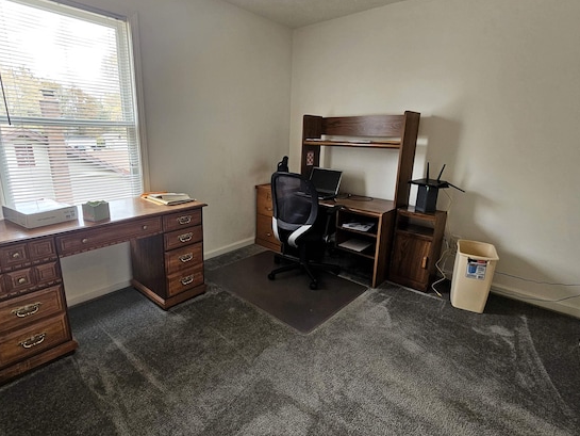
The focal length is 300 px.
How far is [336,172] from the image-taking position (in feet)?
10.8

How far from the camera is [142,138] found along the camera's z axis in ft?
7.97

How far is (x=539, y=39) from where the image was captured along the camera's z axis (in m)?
2.31

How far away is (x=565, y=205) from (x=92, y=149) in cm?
364

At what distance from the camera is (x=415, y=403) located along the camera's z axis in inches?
64.8

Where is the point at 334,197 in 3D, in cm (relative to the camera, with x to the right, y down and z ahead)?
(45, -22, 317)

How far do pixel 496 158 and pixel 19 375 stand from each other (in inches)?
143

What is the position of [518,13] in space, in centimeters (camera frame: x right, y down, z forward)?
(172, -155, 235)

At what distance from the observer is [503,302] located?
2.69 m

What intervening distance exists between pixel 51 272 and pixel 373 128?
2855 millimetres

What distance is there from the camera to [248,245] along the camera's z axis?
3.68 meters

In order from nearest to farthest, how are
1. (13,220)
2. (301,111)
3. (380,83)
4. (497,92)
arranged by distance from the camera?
1. (13,220)
2. (497,92)
3. (380,83)
4. (301,111)

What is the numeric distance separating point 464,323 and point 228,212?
2.39m

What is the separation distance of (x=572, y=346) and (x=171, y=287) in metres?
2.80

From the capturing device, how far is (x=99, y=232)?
1.79m

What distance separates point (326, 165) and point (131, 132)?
211 cm

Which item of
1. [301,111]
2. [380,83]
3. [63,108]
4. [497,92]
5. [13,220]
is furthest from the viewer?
[301,111]

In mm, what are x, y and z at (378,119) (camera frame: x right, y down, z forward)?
(853, -964, 2978)

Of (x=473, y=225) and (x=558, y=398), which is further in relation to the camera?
(x=473, y=225)

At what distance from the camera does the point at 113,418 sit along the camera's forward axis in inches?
56.6

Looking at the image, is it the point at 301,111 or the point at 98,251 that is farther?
the point at 301,111

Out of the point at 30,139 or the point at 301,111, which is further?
the point at 301,111

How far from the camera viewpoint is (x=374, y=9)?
2.96m
